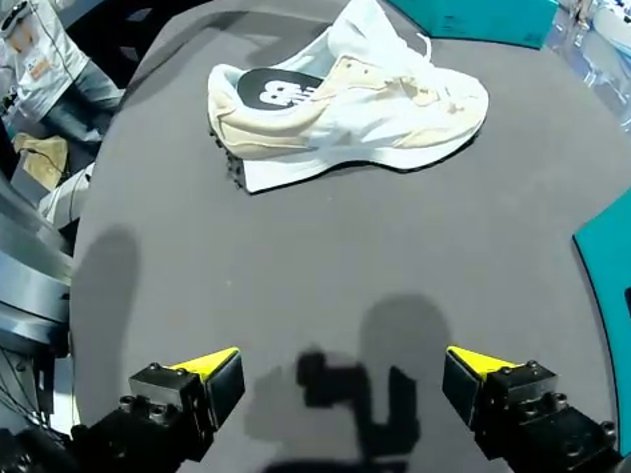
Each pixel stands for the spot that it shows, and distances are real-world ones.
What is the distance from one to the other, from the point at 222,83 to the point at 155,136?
0.23 m

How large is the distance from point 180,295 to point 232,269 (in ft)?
0.20

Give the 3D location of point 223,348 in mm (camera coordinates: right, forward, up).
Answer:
(-81, 221, -94)

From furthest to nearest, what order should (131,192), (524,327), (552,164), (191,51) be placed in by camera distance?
1. (191,51)
2. (131,192)
3. (552,164)
4. (524,327)

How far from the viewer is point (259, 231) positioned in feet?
0.86

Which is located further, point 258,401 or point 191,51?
point 191,51

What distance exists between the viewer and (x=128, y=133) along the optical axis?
375mm

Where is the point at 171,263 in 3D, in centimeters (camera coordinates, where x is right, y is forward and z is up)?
(-14.8, 26.2, -2.5)

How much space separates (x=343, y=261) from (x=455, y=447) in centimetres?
18.8

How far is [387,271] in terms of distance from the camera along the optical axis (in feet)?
0.76

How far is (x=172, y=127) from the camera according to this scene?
1.165 ft

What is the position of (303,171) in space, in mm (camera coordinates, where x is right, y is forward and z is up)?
(-12, 267, 63)

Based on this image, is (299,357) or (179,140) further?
(179,140)

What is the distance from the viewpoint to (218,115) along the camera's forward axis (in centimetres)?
20.9

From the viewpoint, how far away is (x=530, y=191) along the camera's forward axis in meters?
0.24

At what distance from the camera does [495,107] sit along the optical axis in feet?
0.98

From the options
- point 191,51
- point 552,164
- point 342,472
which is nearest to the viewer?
point 342,472

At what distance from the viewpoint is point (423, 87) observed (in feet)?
0.71

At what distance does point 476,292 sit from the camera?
21.0 cm

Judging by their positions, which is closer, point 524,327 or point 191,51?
point 524,327

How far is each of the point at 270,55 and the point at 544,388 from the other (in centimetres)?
51.6

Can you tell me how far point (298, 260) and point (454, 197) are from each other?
160 millimetres

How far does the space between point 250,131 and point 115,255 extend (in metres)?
0.22
